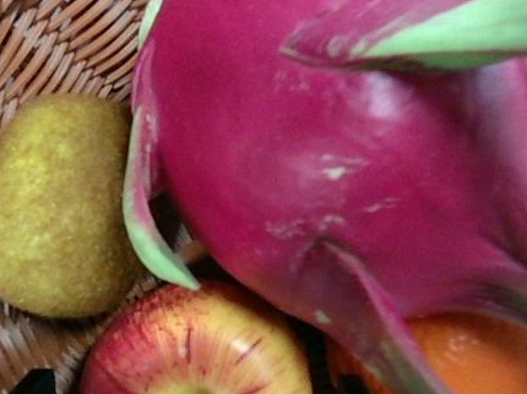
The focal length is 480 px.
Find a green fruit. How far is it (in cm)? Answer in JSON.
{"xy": [49, 246], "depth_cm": 12.4}
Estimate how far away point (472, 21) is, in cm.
8.3
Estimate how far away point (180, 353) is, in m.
0.123
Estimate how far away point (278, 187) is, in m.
0.096
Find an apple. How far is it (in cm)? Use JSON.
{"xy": [196, 393], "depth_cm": 12.5}
